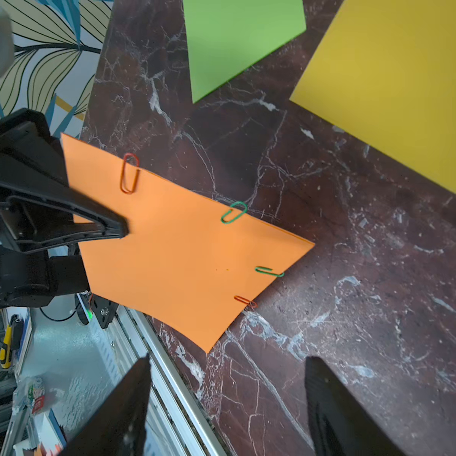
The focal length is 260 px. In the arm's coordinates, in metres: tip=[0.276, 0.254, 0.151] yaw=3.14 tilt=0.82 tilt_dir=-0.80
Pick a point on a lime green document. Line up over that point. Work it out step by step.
Lime green document: at (236, 30)
Where the gripper would land: (333, 304)
Offset right in the image ≈ -0.090 m
Offset up in the image ≈ 0.264 m
Image right, in the arm's axes = (cos(yaw), sin(yaw)) = (cos(3.14), sin(3.14)) = (-1.000, 0.002)
Image up, in the arm's axes = (-sin(yaw), cos(yaw)) = (-0.002, -1.000)
Move = offset right × image right + offset up × image up = -0.090 × (-1.000, 0.002) + 0.264 × (-0.002, -1.000) = (0.089, -0.264) m
Target = tip + move = (0.276, 0.254) + (0.089, -0.264) = (0.365, -0.010) m
Distance to move = √(0.089² + (-0.264)²) = 0.279 m
Lined up before the move (within 0.02 m)? 0.279 ≥ 0.02, so no
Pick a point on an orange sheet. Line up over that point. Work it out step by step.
Orange sheet: at (176, 271)
Where the gripper would land: (333, 304)
Offset right in the image ≈ -0.098 m
Offset up in the image ≈ 0.025 m
Image right, in the arm's axes = (cos(yaw), sin(yaw)) = (cos(3.14), sin(3.14)) = (-1.000, 0.002)
Image up, in the arm's axes = (-sin(yaw), cos(yaw)) = (-0.002, -1.000)
Move = offset right × image right + offset up × image up = -0.098 × (-1.000, 0.002) + 0.025 × (-0.002, -1.000) = (0.098, -0.025) m
Target = tip + move = (0.276, 0.254) + (0.098, -0.025) = (0.374, 0.229) m
Distance to move = √(0.098² + (-0.025)²) = 0.101 m
Lined up before the move (within 0.02 m)? 0.101 ≥ 0.02, so no
